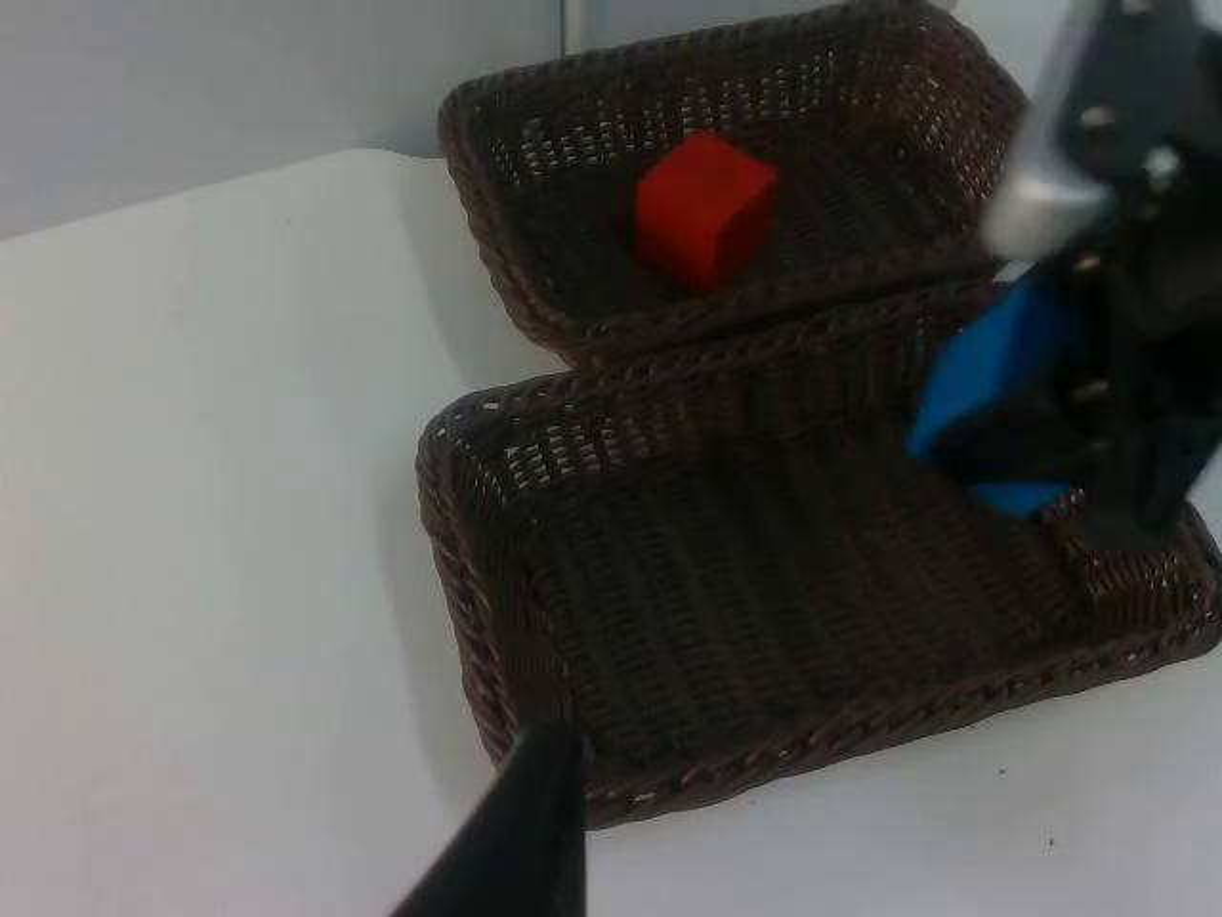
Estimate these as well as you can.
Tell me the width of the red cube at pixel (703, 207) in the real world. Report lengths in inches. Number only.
2.8
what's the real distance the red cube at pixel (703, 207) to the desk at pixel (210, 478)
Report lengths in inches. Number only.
10.4
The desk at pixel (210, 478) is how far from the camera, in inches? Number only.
21.6
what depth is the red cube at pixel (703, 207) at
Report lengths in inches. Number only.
21.9
